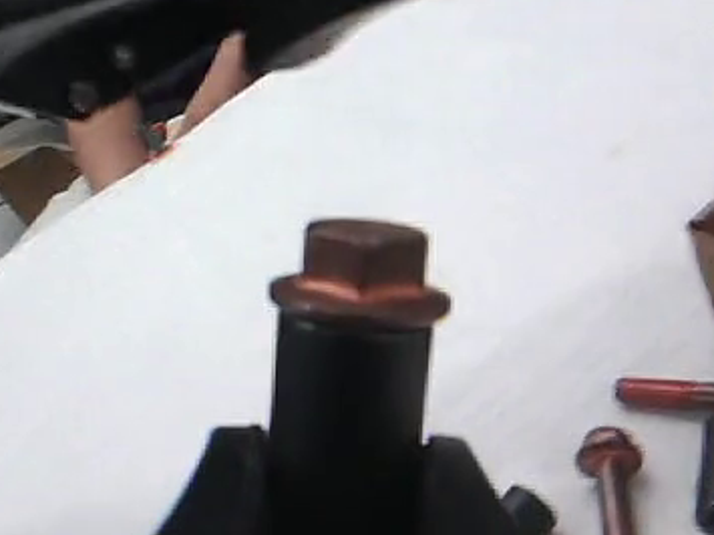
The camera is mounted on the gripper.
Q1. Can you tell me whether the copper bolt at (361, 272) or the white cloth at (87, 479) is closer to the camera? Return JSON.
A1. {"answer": "copper bolt"}

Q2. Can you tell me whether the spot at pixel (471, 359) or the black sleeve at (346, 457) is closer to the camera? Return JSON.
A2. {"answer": "black sleeve at (346, 457)"}

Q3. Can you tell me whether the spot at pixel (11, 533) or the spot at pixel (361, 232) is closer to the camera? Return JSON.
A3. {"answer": "spot at pixel (361, 232)"}

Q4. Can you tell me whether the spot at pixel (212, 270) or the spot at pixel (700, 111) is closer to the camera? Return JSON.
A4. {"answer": "spot at pixel (700, 111)"}

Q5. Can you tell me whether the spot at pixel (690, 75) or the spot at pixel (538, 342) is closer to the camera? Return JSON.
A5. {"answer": "spot at pixel (538, 342)"}

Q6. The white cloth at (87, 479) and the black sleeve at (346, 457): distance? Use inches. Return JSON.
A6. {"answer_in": 14.1}

